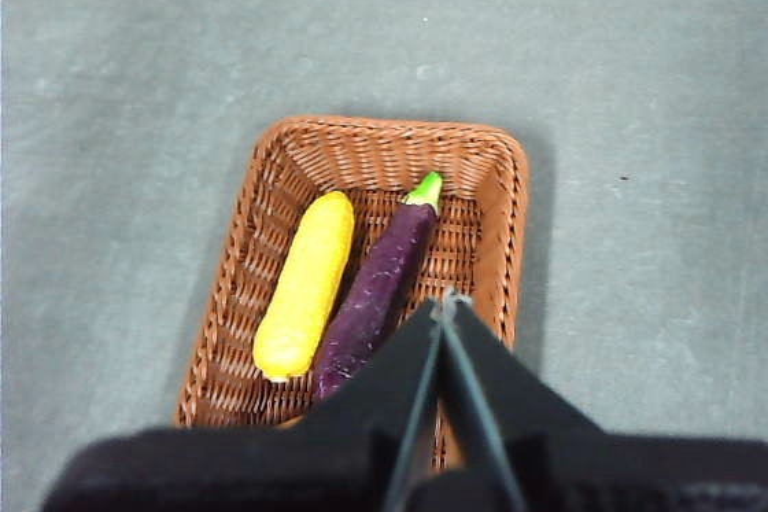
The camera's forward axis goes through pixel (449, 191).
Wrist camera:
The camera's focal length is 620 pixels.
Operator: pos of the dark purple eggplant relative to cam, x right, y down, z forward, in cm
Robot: -4.2, 5.7, 41.1
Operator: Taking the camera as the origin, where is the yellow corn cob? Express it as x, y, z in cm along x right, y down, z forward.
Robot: -10.0, 8.4, 39.7
